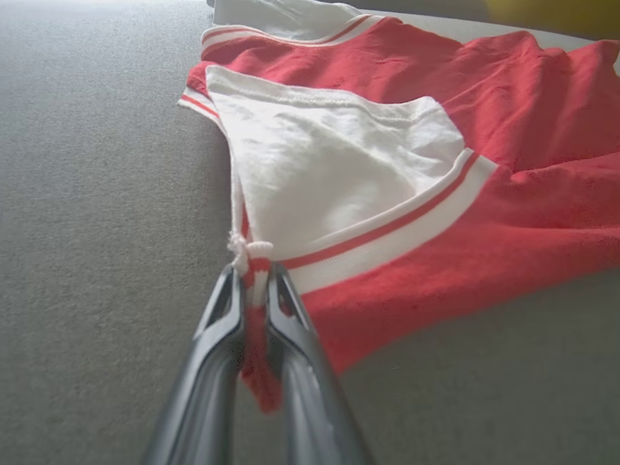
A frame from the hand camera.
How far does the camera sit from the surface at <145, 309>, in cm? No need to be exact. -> Roughly 14 cm.
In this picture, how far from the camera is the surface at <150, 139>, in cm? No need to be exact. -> I'd say 19 cm.
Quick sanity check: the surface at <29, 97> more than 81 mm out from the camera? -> yes
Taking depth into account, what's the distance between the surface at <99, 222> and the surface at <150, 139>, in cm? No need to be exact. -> About 6 cm.
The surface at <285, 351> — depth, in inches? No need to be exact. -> It's roughly 3 in from the lens.
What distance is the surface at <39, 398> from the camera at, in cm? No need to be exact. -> About 12 cm from the camera.
